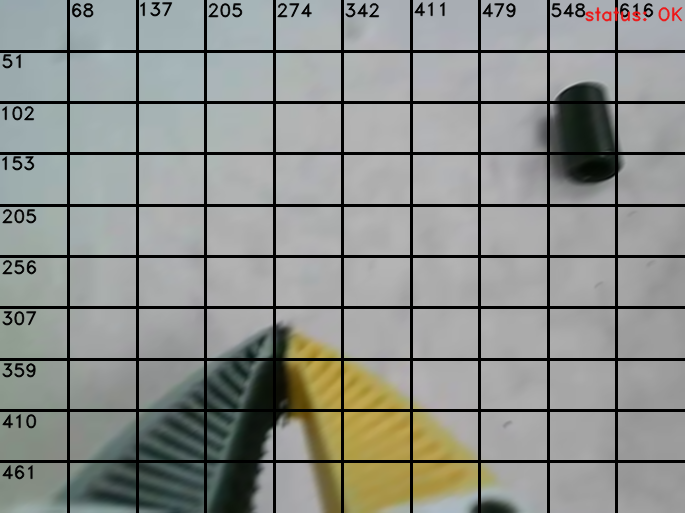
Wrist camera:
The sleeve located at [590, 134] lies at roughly 19.8 cm from the camera.
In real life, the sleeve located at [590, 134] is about 3.8 cm long.
